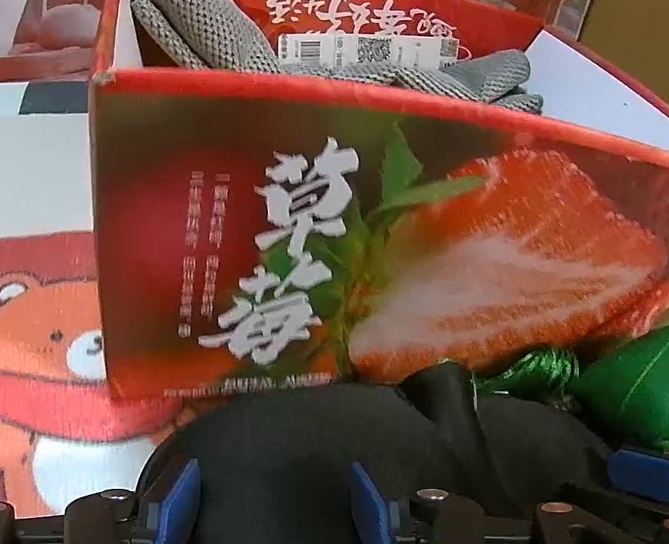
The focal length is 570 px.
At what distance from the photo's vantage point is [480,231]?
18.4 centimetres

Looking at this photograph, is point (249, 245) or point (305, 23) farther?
point (305, 23)

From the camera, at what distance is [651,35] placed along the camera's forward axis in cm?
61.3

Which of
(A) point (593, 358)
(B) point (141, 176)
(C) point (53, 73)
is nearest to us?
(B) point (141, 176)

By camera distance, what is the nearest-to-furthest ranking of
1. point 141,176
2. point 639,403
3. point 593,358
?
point 141,176 → point 639,403 → point 593,358

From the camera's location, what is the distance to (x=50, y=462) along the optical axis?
0.167m

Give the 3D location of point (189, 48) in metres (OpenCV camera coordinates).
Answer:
(-0.073, -0.118, 0.279)

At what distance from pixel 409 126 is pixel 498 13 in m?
0.270

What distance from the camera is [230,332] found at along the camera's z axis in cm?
18.5

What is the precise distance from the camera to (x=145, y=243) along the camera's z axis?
15.2 centimetres

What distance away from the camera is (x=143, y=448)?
0.597ft

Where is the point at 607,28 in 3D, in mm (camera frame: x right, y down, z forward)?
(357, -318, 634)

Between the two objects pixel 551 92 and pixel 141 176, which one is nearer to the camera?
pixel 141 176

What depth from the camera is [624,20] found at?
617mm

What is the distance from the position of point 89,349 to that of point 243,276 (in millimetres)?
83

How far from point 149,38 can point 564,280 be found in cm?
22.9

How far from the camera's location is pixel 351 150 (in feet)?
0.497

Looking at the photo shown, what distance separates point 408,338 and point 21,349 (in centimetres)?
15.0

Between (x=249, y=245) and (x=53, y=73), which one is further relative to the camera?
(x=53, y=73)

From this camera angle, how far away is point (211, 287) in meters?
0.170

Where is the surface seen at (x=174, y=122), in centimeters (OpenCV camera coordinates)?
(-3.8, -3.6, 13.1)

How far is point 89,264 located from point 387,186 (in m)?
0.152

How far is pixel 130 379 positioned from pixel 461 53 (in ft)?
1.003
